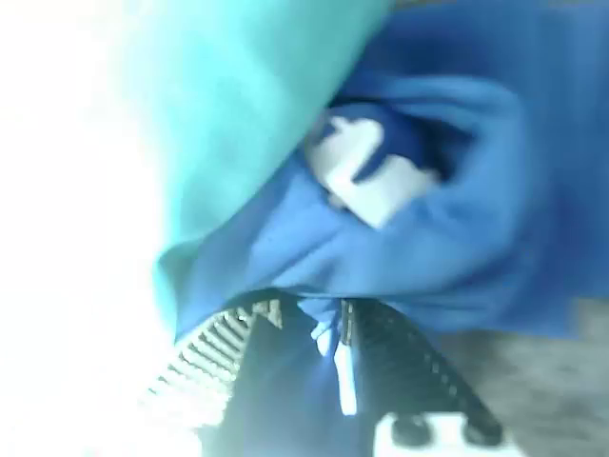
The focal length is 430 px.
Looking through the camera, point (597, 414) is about 0.152 m away.
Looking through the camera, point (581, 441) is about 0.154 m away.
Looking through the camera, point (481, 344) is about 0.157 m away.
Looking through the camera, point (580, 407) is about 0.152 m away.
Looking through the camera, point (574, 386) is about 0.152 m away.
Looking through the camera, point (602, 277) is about 0.129 m away.
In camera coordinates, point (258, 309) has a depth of 0.114 m.
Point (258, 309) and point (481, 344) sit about 0.090 m from each other.
